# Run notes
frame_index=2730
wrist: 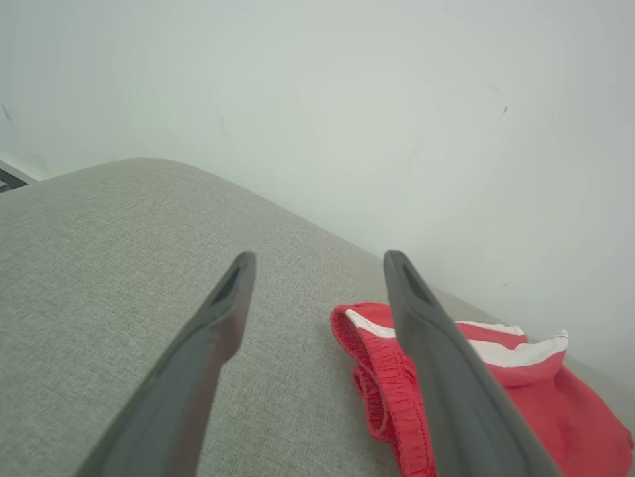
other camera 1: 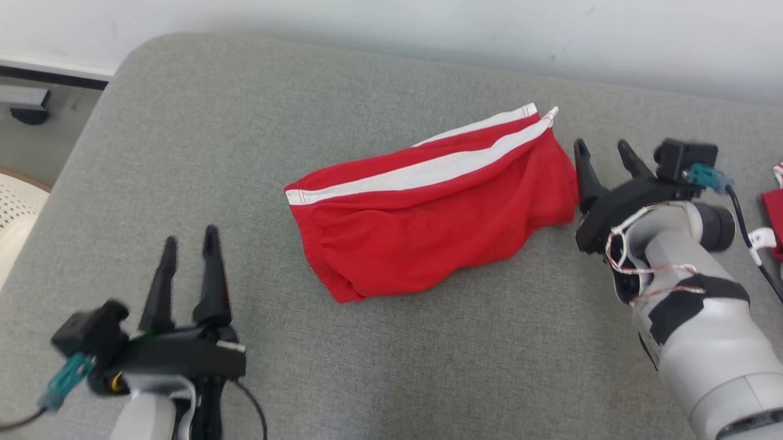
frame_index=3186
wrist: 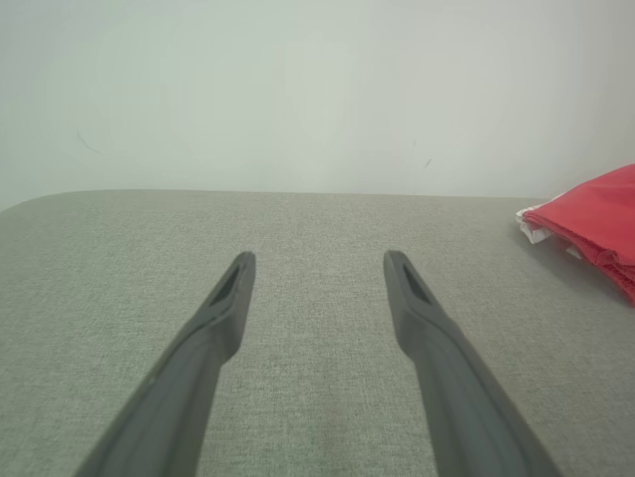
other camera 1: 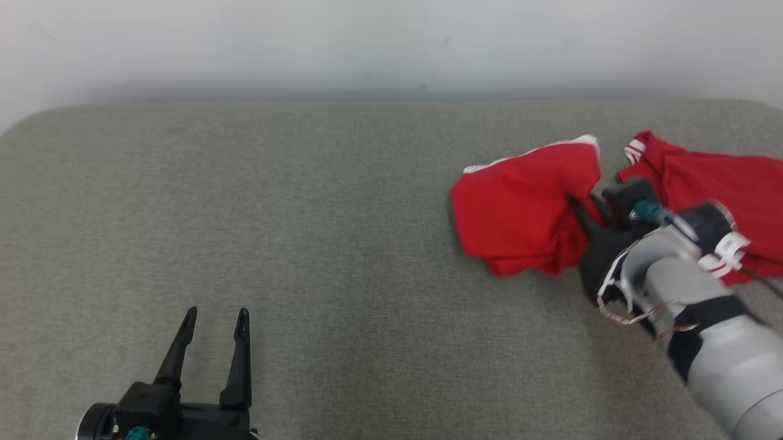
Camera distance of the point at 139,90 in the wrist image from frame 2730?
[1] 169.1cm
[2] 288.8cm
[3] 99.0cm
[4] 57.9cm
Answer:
[4] 57.9cm
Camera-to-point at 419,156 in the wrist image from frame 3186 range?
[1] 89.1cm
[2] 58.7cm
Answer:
[2] 58.7cm
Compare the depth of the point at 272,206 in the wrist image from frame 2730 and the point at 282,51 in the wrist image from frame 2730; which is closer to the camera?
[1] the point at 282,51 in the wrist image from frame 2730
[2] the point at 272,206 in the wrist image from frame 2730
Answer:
[2] the point at 272,206 in the wrist image from frame 2730
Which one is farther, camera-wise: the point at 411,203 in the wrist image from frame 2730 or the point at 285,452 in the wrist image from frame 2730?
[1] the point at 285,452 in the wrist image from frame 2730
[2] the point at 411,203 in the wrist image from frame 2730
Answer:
[2] the point at 411,203 in the wrist image from frame 2730
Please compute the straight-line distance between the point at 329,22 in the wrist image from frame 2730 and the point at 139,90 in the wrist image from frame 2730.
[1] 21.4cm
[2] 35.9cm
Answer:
[2] 35.9cm
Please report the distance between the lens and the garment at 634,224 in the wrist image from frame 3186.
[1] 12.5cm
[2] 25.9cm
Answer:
[2] 25.9cm
